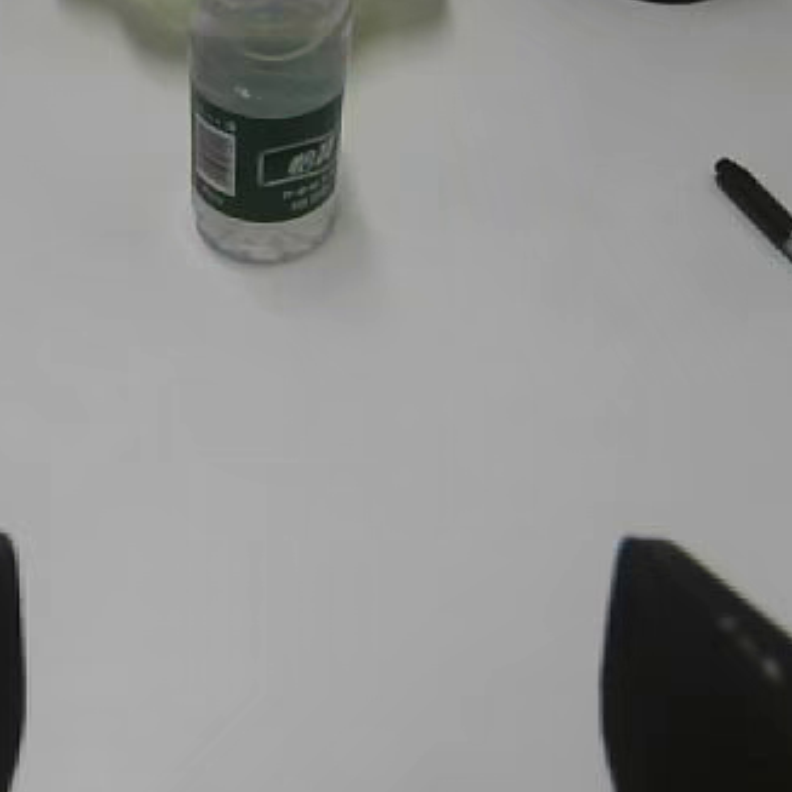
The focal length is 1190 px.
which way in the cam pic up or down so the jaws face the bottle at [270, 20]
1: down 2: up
2
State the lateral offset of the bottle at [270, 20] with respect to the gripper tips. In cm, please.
left 0.9 cm
